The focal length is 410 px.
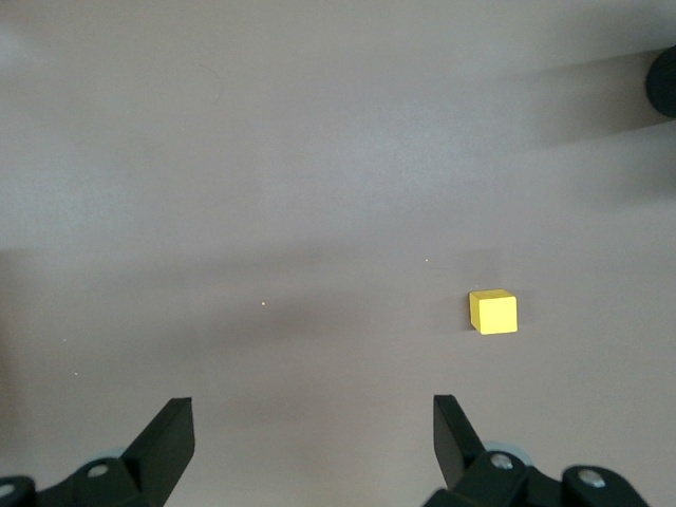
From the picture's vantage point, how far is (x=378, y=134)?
566mm

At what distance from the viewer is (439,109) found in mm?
559

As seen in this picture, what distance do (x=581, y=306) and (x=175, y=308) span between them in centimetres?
59.9

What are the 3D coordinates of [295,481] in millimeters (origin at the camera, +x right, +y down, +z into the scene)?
(-72, 360, 646)

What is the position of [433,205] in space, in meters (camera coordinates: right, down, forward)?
(0.132, -0.070, 0.579)

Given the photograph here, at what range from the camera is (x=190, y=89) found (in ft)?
1.846

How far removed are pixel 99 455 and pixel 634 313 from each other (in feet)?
2.788

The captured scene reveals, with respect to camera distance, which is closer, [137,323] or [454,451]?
[454,451]

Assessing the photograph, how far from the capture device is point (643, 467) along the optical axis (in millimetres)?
625

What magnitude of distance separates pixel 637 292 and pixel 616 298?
31 millimetres

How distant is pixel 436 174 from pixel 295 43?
10.35 inches

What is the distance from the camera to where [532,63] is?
21.49 inches

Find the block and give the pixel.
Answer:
(493, 311)

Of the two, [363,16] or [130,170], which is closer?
[363,16]

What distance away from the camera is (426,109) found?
55.9cm

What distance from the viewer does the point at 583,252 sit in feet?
1.907

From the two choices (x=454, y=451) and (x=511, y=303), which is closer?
(x=454, y=451)

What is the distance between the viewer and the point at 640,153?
0.559 metres
